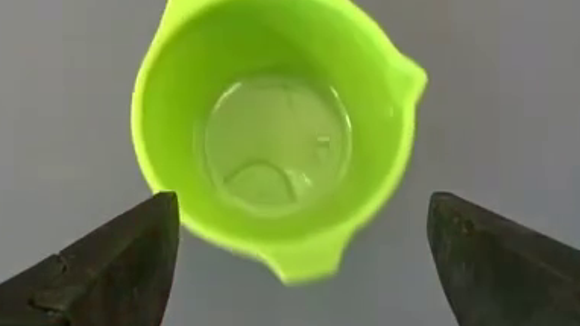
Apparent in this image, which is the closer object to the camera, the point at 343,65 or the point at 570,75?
the point at 343,65

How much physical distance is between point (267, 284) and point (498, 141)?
0.098m

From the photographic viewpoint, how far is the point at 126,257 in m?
0.075

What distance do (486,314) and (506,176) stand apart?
0.347ft

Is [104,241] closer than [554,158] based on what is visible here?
Yes

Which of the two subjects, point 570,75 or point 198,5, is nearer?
point 198,5

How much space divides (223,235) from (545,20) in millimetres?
150

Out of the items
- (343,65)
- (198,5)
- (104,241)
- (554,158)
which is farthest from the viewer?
(554,158)

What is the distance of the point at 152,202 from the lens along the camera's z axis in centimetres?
9.8

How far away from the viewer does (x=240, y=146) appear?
0.177 metres

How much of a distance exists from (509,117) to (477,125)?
0.49 inches

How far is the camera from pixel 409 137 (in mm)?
137

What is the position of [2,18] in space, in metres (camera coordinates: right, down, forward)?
(-0.114, -0.057, 0.184)

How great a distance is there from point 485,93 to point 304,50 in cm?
7.2

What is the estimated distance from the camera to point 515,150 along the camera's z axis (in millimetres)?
183

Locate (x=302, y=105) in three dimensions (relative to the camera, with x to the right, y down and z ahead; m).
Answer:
(0.004, -0.021, 0.178)

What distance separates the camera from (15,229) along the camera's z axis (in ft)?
0.564

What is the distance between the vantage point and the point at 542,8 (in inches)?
7.58

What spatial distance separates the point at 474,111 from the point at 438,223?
3.71 inches

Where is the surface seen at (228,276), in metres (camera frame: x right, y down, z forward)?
(-0.022, 0.039, 0.173)

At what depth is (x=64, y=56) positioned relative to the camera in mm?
182

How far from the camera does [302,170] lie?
17.6 cm

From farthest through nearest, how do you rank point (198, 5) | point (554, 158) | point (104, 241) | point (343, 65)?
point (554, 158), point (343, 65), point (198, 5), point (104, 241)
